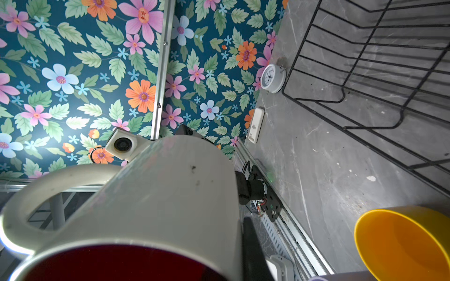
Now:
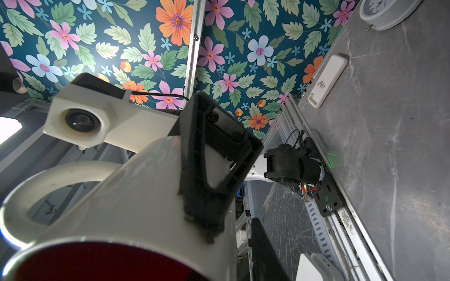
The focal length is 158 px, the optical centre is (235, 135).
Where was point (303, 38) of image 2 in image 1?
[238, 99]
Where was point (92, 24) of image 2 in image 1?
[66, 104]
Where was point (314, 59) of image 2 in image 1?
[249, 111]
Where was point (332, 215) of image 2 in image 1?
[277, 217]
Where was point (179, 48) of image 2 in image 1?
[144, 114]
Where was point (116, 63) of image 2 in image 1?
[85, 132]
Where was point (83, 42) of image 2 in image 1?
[54, 118]
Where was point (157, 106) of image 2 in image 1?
[123, 164]
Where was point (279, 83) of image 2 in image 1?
[228, 130]
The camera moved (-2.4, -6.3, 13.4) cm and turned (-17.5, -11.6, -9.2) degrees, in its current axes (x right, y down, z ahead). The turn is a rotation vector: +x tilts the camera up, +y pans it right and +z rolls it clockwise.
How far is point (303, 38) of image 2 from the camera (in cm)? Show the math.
Match in image 1: (238, 99)
Lens distortion: small, but non-square pixels can throw off triangulation
Depth by eye ≈ 50.8 cm
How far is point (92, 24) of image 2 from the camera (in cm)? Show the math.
Match in image 1: (66, 104)
Lens distortion: small, but non-square pixels can throw off triangulation
Depth by eye ≈ 45.5 cm
